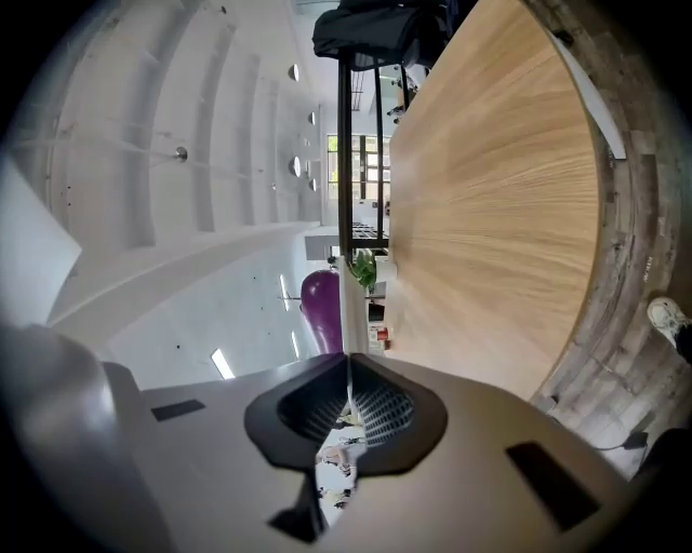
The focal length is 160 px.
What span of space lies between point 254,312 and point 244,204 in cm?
306.7

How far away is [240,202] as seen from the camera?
355.4 cm

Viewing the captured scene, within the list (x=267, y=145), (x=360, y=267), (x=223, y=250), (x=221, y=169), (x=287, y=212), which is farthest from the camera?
(x=287, y=212)

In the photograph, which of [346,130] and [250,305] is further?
[250,305]

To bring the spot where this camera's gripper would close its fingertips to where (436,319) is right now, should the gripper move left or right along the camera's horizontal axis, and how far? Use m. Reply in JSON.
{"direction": "right", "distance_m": 0.226}

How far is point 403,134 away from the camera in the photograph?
1.593 feet

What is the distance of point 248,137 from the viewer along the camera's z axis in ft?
11.00

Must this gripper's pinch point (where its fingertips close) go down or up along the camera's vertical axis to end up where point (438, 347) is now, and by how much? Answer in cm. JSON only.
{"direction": "down", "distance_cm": 12.5}

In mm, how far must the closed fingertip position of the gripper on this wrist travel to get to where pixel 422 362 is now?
442

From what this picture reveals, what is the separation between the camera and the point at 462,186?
25.0cm

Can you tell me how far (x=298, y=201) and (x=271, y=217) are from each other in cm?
168.1

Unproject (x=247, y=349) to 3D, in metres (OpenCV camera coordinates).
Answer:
(-2.725, 2.021, 3.759)

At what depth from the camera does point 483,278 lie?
221 mm

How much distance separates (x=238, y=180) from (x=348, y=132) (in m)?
4.21

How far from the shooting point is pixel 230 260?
1.46m

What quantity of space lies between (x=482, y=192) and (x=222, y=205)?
168.38 inches

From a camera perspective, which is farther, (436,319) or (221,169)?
(221,169)

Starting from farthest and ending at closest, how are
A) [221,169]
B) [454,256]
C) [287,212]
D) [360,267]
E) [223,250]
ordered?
[287,212]
[221,169]
[223,250]
[360,267]
[454,256]

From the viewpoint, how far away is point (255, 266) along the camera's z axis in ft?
14.91

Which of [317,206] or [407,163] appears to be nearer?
[407,163]

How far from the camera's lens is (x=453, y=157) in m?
0.26

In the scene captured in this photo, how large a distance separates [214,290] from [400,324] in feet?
12.13

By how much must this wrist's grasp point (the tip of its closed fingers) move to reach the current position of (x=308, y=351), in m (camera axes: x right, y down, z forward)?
(-1.874, 3.619, 7.119)

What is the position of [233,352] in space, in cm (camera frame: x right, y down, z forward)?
(-272.3, 184.9, 316.9)

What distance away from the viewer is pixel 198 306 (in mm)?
2338

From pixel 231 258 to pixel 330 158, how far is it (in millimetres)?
6459

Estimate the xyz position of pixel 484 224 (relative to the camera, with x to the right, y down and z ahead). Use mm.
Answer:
(218, -81, 209)
